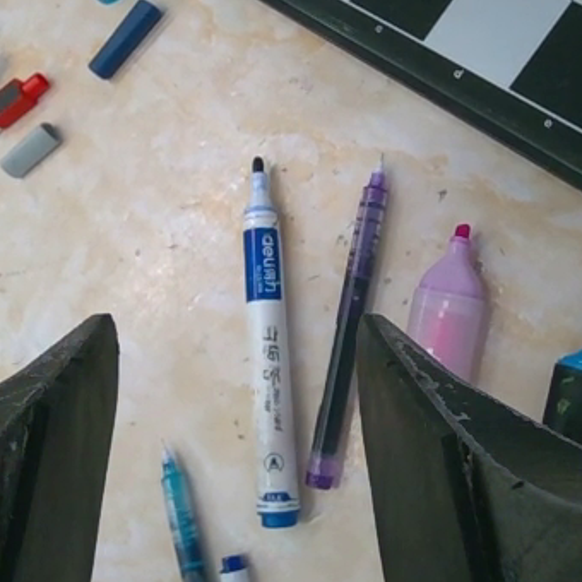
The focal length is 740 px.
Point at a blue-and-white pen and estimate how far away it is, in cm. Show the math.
Position in the image: (279, 500)
Edges: (260, 158), (280, 527)
Size in pixels = sqrt((280 - 260)^2 + (527 - 158)^2) = 370 px
Real size ≈ 13.8 cm
Depth = focal length * real size / size in pixels = 740 * 13.8 / 370 = 27.6 cm
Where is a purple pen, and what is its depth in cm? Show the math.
Position in the image: (324, 464)
Edges: (320, 489), (380, 159)
Size in pixels = sqrt((380 - 320)^2 + (489 - 159)^2) = 335 px
Real size ≈ 12.2 cm
Depth = focal length * real size / size in pixels = 740 * 12.2 / 335 = 26.9 cm
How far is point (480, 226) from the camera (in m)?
0.261
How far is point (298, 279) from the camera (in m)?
0.287
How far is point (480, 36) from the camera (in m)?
0.254
